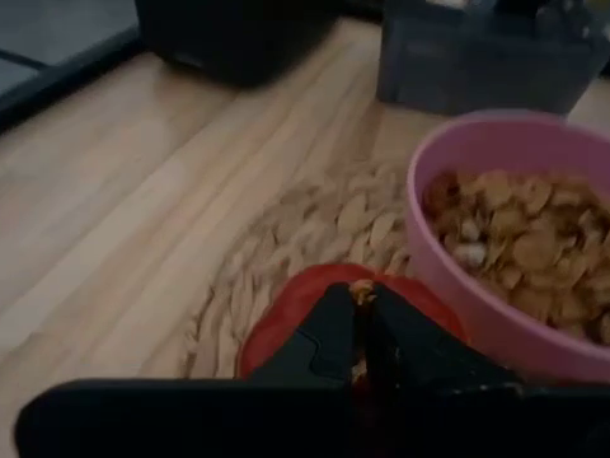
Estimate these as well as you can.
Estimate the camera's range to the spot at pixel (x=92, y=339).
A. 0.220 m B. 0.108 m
A
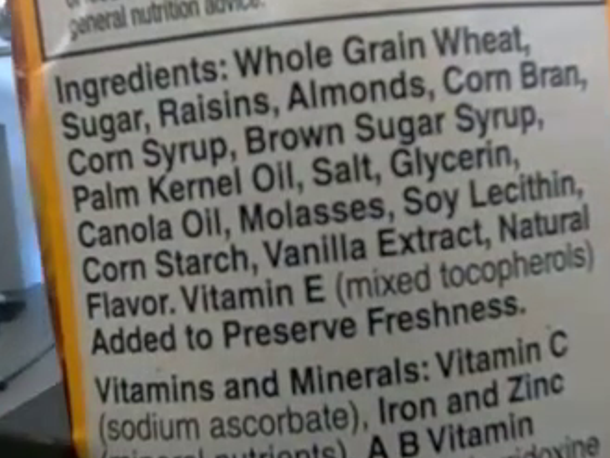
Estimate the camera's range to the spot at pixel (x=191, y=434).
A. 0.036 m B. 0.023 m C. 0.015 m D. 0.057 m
D
